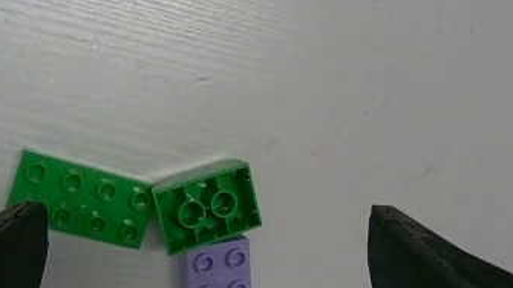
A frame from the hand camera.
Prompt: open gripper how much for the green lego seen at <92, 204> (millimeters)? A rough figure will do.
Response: 31

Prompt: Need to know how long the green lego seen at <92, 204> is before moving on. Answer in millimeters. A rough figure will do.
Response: 63

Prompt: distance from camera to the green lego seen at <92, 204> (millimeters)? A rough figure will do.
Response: 276

